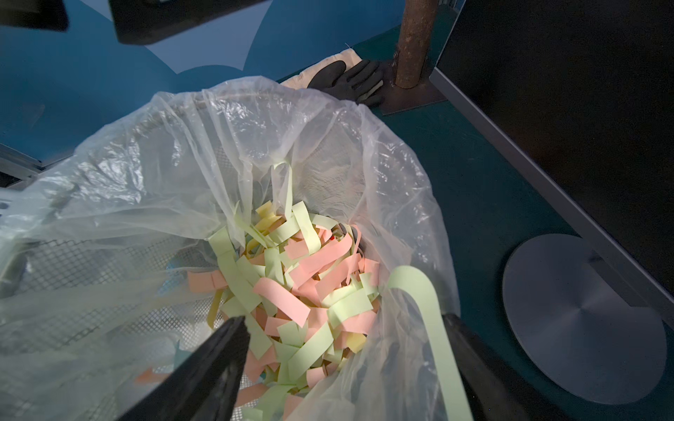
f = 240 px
The straight-line distance between the gripper tips and the pink sticky note near (268, 287) is 8 in.
